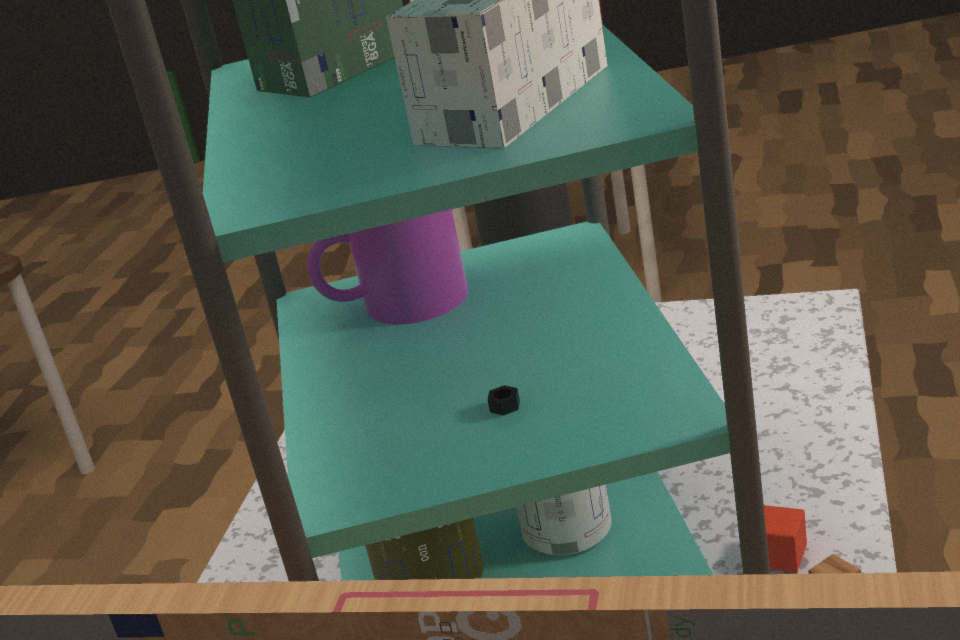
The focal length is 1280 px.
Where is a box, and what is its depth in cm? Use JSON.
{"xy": [491, 65], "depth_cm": 68.8}
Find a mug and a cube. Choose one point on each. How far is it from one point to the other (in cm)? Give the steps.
Mug: at (400, 269), depth: about 96.2 cm
Cube: at (785, 537), depth: about 96.2 cm
Offset in the image plane: about 35.2 cm
Depth offset = 96.2 - 96.2 = 0.0 cm
Total distance = sqrt(offset in the image plane^2 + depth offset^2) = sqrt(35.2^2 + 0.0^2) = 35.2 cm
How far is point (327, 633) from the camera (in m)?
0.54
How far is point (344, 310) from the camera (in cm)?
102.5
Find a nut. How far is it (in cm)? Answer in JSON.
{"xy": [503, 400], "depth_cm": 83.9}
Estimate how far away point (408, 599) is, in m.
0.53
